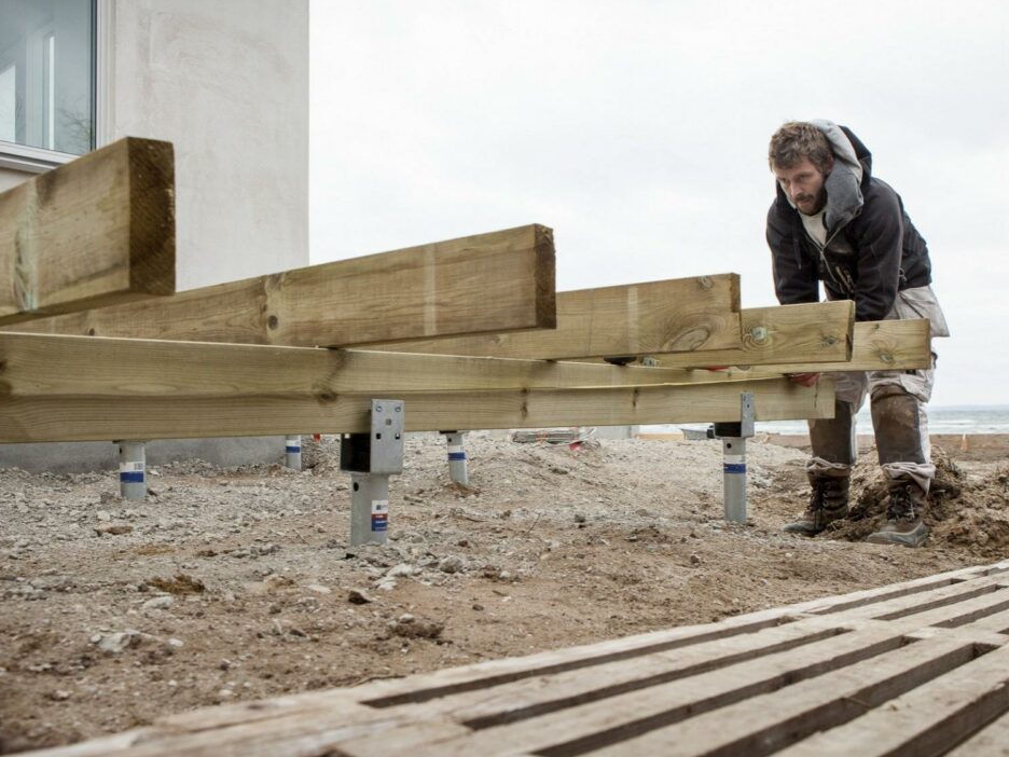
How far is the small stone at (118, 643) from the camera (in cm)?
203.4
